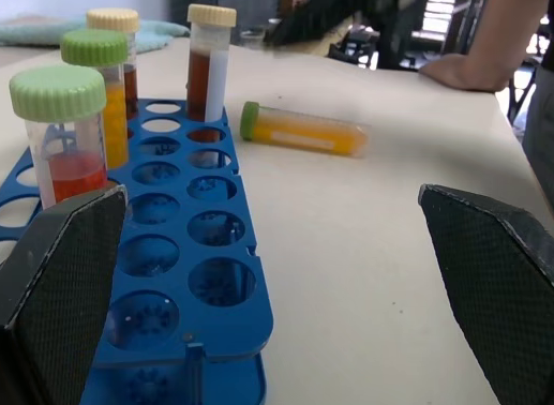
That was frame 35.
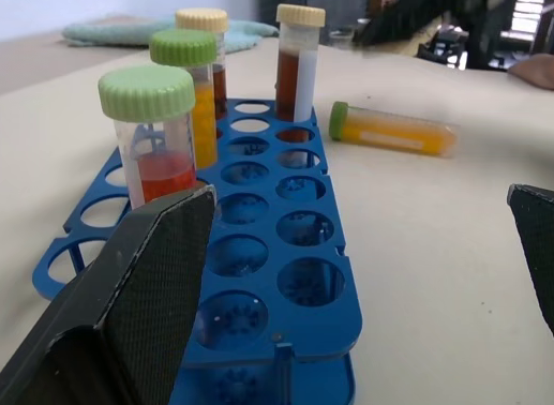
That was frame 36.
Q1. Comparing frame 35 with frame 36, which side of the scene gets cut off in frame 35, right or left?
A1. Left

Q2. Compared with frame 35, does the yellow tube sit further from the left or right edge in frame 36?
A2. Left

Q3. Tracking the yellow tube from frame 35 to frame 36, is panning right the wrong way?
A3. No

